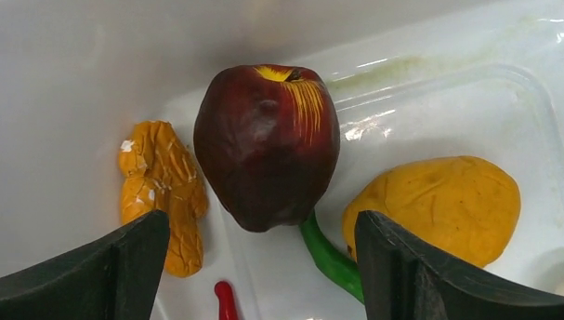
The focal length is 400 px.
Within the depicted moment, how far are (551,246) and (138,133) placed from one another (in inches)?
9.34

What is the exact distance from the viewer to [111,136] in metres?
0.202

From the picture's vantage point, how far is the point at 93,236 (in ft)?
0.594

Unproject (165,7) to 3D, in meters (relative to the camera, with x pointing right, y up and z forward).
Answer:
(-0.042, 0.055, 0.148)

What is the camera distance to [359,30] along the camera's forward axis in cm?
21.8

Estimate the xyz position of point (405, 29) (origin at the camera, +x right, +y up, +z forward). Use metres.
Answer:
(0.071, 0.074, 0.231)

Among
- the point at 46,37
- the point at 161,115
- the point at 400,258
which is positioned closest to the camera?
the point at 400,258

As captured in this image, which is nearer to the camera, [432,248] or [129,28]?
[432,248]

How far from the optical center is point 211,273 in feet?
0.824

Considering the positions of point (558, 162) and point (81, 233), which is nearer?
point (81, 233)

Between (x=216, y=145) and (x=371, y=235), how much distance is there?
0.088 metres

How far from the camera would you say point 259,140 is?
0.579 ft

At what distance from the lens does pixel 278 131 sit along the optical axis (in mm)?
176

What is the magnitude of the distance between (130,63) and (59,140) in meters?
0.044

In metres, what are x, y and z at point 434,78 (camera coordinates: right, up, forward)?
(0.088, 0.047, 0.233)

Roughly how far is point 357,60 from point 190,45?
102 millimetres

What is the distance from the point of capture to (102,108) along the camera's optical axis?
0.630 feet

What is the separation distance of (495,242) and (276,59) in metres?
0.147

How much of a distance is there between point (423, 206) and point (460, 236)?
2.2cm

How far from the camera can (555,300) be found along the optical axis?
62 mm

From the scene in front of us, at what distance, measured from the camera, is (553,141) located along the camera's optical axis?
224 millimetres

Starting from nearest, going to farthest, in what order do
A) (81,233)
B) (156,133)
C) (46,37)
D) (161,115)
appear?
1. (46,37)
2. (81,233)
3. (156,133)
4. (161,115)

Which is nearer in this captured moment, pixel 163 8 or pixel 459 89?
pixel 163 8
